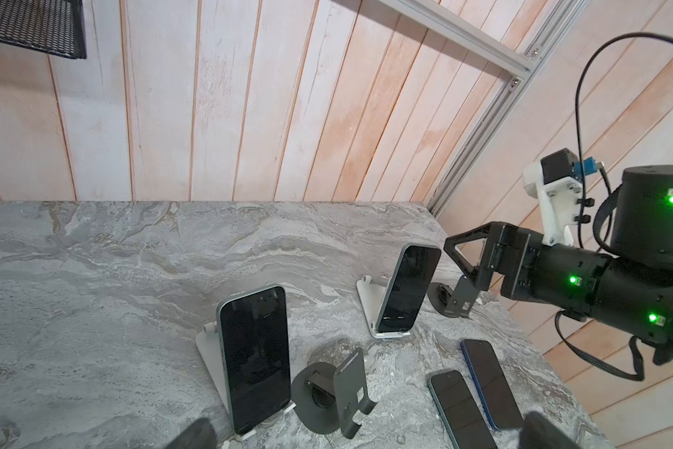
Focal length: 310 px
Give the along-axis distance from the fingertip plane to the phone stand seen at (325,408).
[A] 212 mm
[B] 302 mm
A
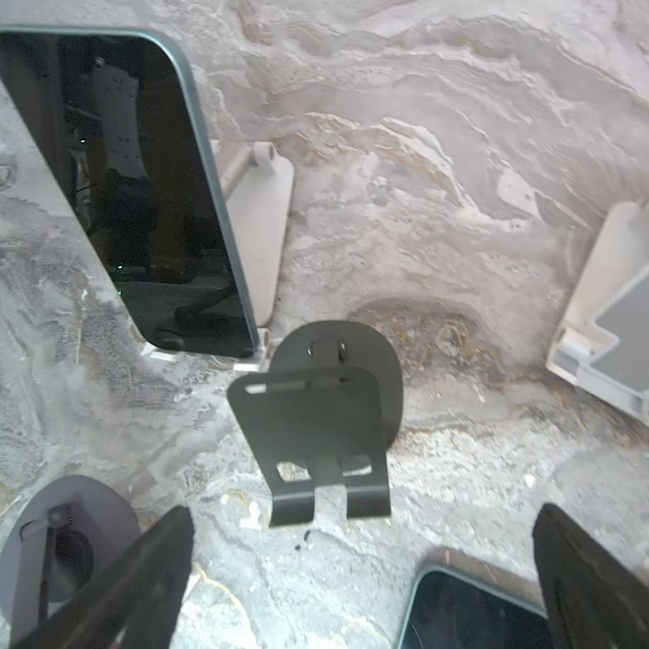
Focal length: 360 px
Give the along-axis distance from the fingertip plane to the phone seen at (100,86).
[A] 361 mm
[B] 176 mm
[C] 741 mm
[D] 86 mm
D
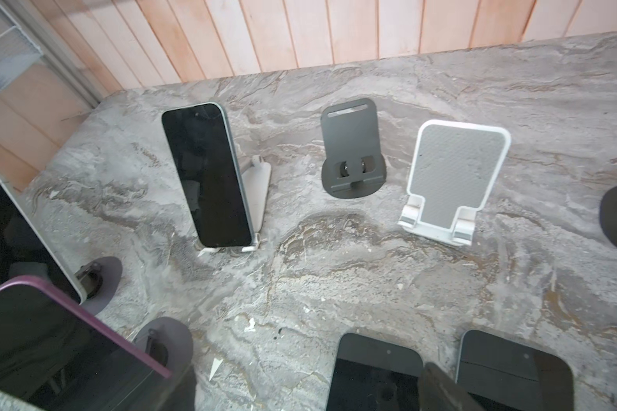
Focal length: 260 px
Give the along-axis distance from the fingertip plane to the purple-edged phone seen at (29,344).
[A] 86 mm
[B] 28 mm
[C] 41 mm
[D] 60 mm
D
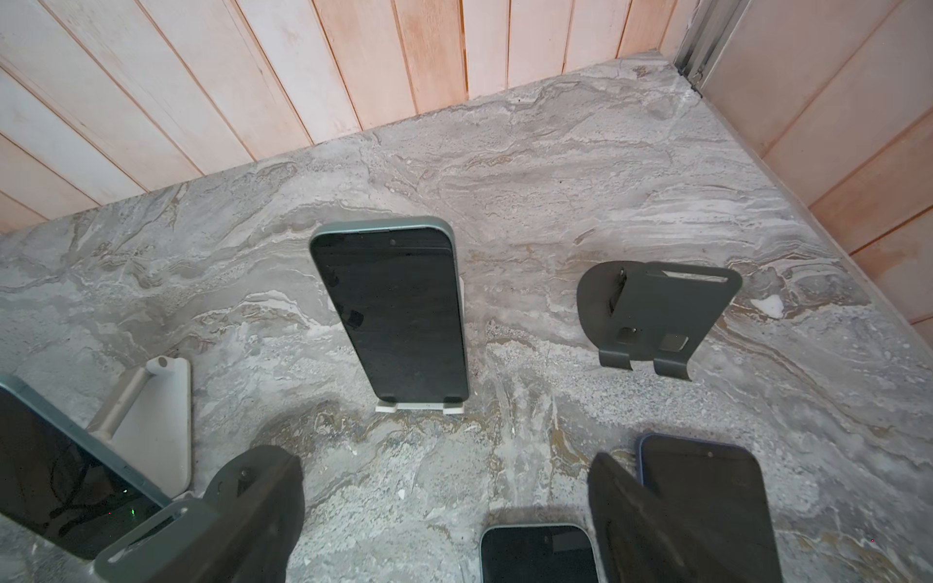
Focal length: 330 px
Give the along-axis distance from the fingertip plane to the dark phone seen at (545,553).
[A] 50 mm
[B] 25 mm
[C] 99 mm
A
